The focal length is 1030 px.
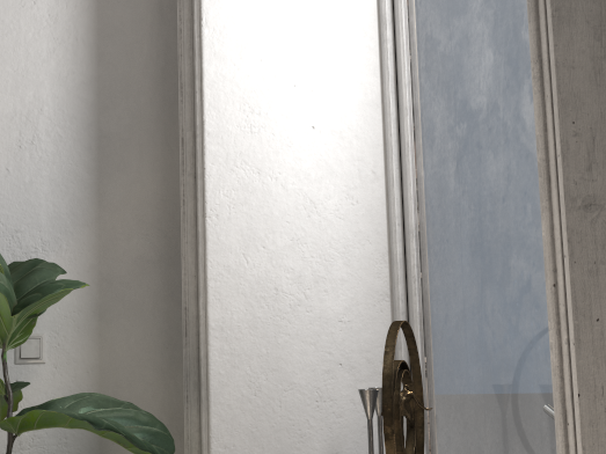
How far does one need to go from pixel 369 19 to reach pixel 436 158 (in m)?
0.47

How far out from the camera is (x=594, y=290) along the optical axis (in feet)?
1.98

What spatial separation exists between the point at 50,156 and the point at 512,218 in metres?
1.35

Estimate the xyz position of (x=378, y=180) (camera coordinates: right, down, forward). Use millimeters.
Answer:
(187, -117, 2591)

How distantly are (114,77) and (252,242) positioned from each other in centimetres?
70

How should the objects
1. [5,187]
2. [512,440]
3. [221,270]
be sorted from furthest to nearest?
[5,187] → [221,270] → [512,440]

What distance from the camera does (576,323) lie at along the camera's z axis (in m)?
0.60

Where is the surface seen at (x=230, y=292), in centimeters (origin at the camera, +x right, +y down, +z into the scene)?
(-18, 16, 247)

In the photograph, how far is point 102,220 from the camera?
9.13 ft

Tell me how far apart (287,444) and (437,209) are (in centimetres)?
66

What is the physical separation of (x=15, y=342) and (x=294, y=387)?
67cm

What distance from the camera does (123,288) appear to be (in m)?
2.77

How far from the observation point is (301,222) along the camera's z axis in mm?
2531

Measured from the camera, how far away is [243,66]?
8.37 feet

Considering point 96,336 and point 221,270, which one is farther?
point 96,336

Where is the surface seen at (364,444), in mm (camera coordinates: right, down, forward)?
(146, 522, 2491)

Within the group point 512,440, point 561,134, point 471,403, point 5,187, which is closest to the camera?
point 561,134

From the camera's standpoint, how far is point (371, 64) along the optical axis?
2.63m

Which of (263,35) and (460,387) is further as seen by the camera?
(263,35)

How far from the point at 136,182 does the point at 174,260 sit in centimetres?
24

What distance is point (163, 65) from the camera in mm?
2883

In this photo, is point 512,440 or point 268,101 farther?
point 268,101

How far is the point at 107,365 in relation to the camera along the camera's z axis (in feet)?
8.97
